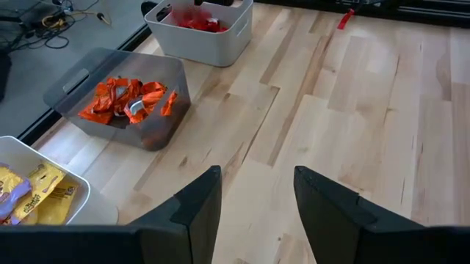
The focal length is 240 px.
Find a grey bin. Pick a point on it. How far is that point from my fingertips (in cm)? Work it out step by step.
Where the fingertips would meet: pixel (259, 176), depth ≈ 11.0 cm
Grey bin: pixel (105, 63), depth ≈ 44.0 cm
Forward = object depth - fingertip depth = 44.0 - 11.0 = 33.0 cm
Right of the fingertips ≈ -25.5 cm
Down from the fingertips ≈ -15.1 cm
Total distance = √(forward² + right² + down²) = √(33.0² + (-25.5)² + (-15.1)²) = 44.4 cm
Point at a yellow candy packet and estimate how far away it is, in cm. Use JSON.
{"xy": [53, 209], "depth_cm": 32.2}
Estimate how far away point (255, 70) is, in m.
0.466
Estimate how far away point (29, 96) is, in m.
1.850
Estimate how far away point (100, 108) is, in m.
0.401
